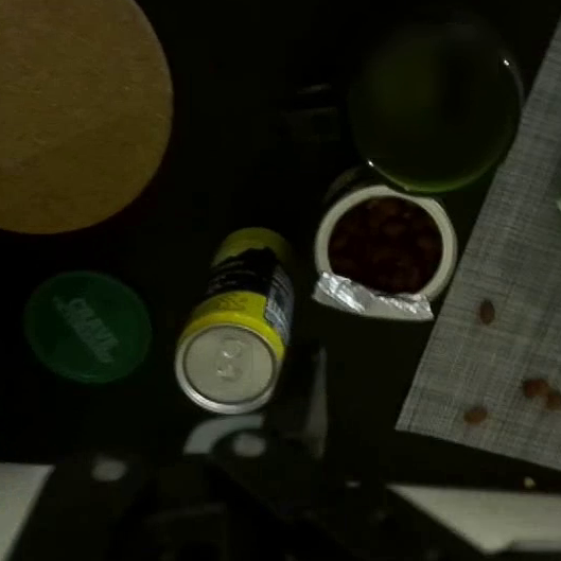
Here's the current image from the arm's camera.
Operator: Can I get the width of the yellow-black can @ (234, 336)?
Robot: 0.050 m
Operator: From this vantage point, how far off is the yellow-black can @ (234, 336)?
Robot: 0.394 m
